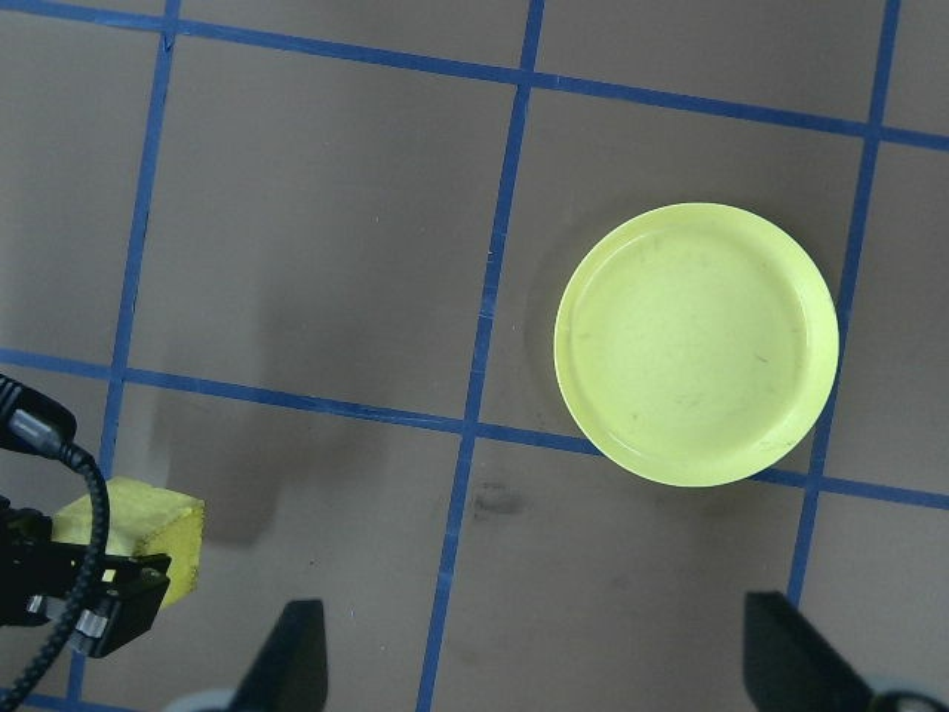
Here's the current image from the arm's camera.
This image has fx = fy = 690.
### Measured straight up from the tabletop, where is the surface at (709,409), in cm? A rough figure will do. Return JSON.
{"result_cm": 0}

